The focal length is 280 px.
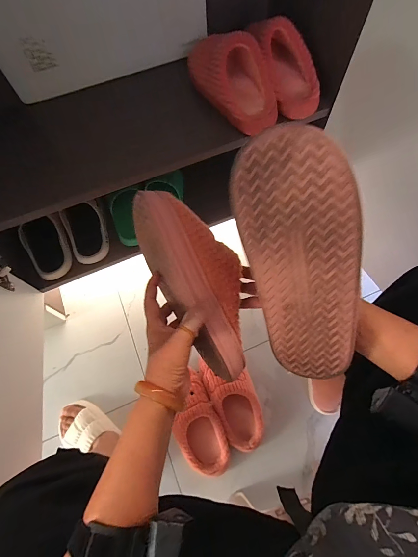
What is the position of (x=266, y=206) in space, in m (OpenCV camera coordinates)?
(0.053, -0.067, 0.261)

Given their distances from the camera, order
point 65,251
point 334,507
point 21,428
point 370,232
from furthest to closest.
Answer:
point 65,251
point 370,232
point 21,428
point 334,507

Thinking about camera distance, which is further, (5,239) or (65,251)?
(65,251)

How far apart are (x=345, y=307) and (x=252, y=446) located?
494mm

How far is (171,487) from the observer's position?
62.1 centimetres

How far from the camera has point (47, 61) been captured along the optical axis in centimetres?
53.9

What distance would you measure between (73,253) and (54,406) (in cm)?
38.2

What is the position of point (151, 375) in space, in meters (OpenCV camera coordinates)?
(-0.062, 0.105, 0.304)

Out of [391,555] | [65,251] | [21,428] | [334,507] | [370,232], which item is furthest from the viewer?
[65,251]

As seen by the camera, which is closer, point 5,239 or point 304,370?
point 304,370

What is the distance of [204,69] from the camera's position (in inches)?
20.73

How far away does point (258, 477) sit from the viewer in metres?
0.636

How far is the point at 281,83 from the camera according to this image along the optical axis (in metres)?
0.516

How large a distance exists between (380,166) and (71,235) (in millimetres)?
693

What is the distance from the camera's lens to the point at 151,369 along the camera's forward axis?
0.307 metres

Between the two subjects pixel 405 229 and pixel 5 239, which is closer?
pixel 405 229

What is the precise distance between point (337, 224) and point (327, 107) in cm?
43.3

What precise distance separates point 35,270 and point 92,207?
20.2 cm

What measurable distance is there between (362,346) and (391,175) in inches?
15.26

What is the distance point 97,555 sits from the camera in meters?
0.217

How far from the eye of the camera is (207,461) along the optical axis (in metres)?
0.609

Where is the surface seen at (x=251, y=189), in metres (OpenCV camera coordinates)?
(0.040, -0.082, 0.260)

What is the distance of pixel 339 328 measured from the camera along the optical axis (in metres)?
0.286
